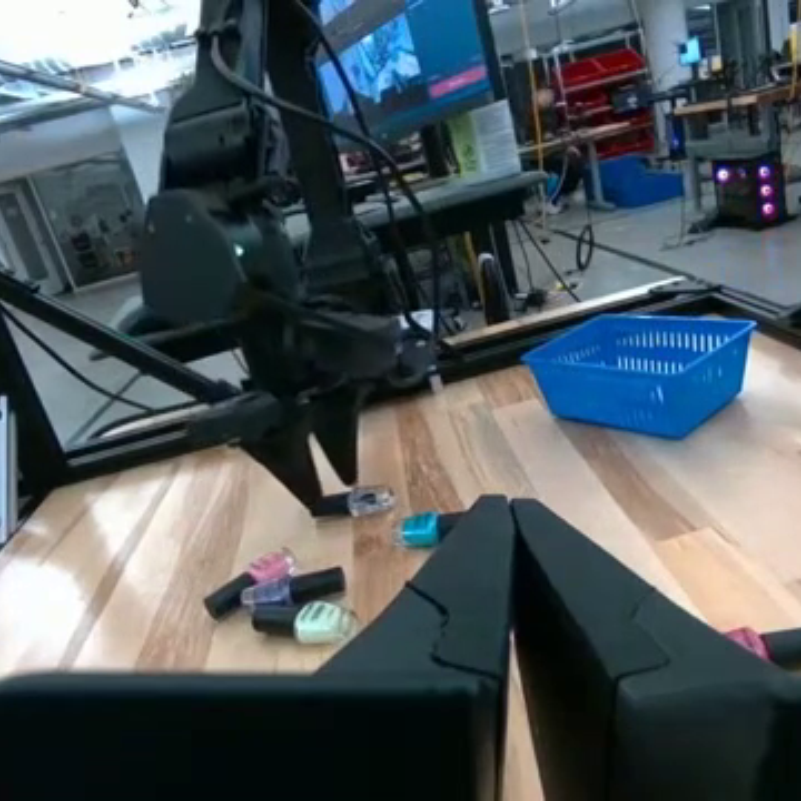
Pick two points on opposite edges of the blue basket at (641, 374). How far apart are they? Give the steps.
True span ~ 16.0 cm
Edges: (532, 370), (741, 380)
Span in the image = sqrt((741 - 532)**2 + (380 - 370)**2) = 209 px
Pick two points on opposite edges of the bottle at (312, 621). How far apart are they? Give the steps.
True span ~ 6.2 cm
Edges: (252, 621), (357, 621)
Span in the image = 357 - 252 = 105 px
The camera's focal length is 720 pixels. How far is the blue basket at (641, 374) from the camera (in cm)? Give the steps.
Distance = focal length * true span / span in the image = 720 * 16.0 / 209 = 55.1 cm
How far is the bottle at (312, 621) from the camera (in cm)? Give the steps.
Distance = focal length * true span / span in the image = 720 * 6.2 / 105 = 42.5 cm
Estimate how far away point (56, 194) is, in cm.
447.8
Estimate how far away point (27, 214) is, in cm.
445.0
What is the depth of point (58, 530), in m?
0.632
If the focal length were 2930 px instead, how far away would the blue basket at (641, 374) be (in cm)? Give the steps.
Distance = focal length * true span / span in the image = 2930 * 16.0 / 209 = 224.3 cm
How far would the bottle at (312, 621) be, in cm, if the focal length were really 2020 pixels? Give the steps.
Distance = focal length * true span / span in the image = 2020 * 6.2 / 105 = 119.3 cm
